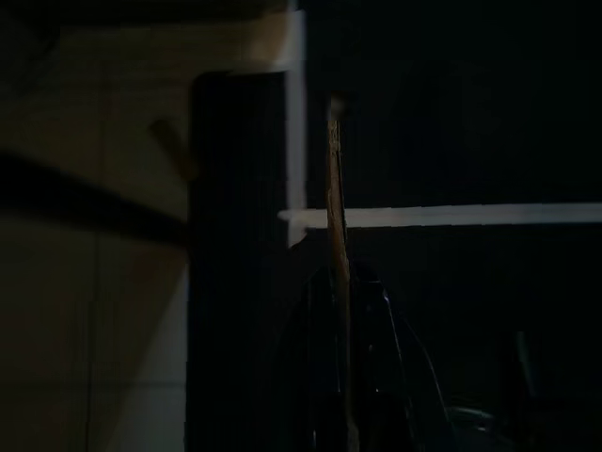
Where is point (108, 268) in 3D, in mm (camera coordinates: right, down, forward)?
(-367, 78, 708)

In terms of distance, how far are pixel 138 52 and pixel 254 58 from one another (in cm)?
27.1

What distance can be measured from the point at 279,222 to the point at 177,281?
211 millimetres

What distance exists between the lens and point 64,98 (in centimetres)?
81.9

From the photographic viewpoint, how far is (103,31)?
0.835 m

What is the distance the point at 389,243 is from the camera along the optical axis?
2.212ft

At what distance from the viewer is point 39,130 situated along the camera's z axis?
2.642 feet

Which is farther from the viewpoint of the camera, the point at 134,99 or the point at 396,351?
the point at 134,99

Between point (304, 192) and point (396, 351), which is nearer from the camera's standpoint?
point (396, 351)

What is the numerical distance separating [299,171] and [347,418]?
640 millimetres

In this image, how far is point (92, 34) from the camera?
0.838m

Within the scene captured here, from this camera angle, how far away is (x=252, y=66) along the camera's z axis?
2.488 feet

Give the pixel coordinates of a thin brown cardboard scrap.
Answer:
(336,217)

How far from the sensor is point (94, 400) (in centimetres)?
69.6

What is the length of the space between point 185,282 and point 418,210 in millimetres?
432

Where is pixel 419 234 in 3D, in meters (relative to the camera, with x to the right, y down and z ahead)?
(0.202, 0.013, 0.673)

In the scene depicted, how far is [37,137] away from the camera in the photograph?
805 mm
